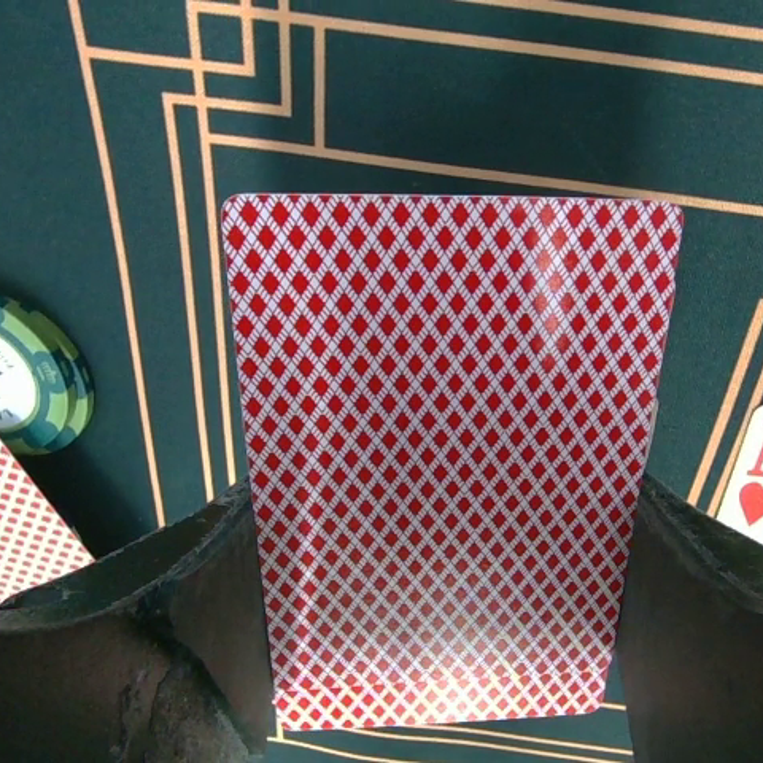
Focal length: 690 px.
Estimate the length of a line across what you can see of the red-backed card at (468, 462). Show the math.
True size ≈ 6.0 cm
Opposite edges: (250, 462), (644, 462)
Size in the image = 644 − 250 = 394 px
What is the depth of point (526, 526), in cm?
10.8
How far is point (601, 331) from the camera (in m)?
0.097
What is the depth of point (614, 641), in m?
0.105
